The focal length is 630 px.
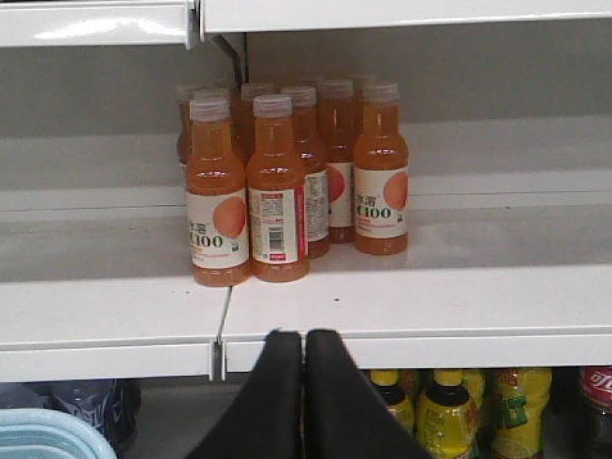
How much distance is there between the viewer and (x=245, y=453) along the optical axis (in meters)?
0.08

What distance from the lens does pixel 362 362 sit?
23.05 inches

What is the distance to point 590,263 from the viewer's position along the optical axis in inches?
27.98

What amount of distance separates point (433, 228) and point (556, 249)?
0.491 ft

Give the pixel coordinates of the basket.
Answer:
(7, 442)

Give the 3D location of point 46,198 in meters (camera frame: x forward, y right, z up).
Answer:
(0.890, -0.364, 0.044)

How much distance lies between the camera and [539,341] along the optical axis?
57.6 centimetres

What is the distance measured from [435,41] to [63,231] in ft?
1.82

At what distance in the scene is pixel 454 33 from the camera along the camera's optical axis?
0.82 meters

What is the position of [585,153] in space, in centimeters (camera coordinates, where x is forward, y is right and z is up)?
(86.9, 37.9, 10.4)

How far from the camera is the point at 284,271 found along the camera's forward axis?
0.68m

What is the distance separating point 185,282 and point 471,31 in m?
0.48

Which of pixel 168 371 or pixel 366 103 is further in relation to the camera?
pixel 366 103

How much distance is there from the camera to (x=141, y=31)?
47.9cm

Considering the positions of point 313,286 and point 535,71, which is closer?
point 313,286

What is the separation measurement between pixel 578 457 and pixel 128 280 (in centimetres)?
60.4

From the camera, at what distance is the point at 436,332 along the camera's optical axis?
1.913 ft

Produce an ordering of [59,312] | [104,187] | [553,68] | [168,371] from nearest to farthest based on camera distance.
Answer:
[168,371]
[59,312]
[553,68]
[104,187]
